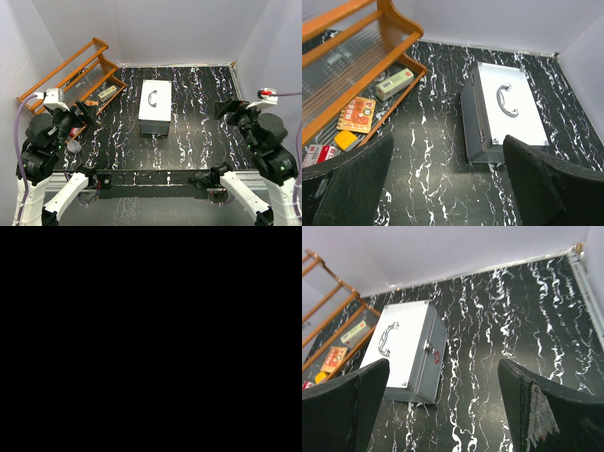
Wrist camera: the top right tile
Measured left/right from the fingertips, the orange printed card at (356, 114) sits 253 millimetres left.
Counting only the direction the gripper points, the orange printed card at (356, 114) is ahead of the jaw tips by 237 millimetres.
